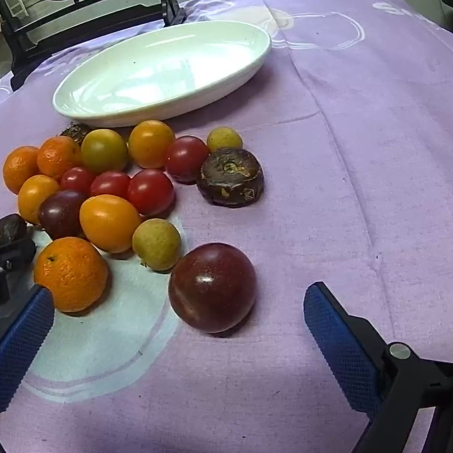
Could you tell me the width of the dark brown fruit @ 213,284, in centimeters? 4.1 centimeters.
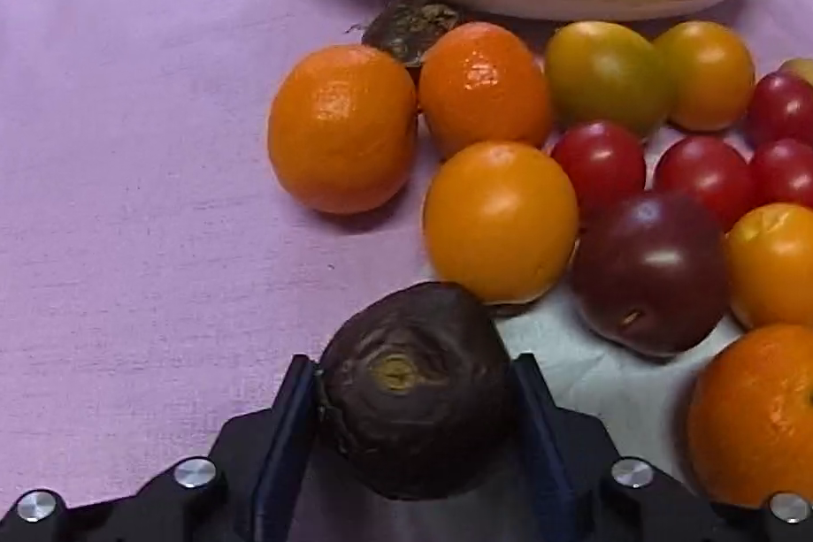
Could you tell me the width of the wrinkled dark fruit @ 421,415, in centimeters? 3.8 centimeters.
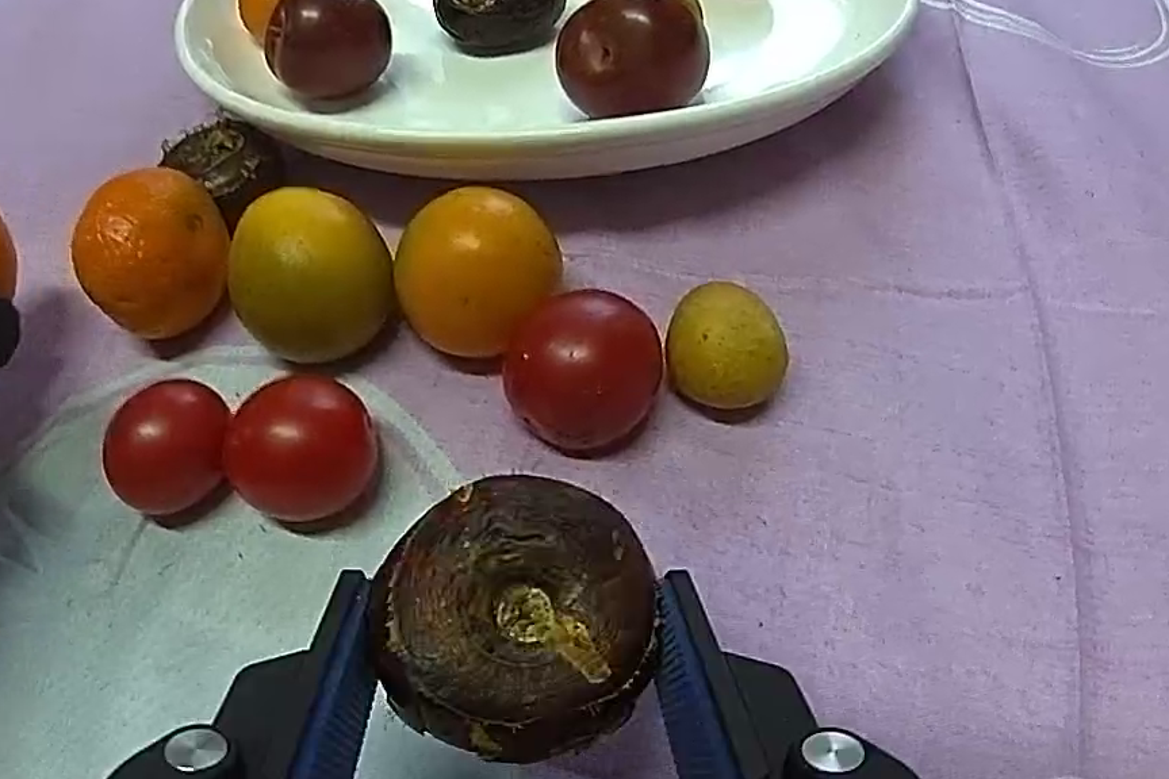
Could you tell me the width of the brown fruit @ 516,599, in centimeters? 3.8 centimeters.
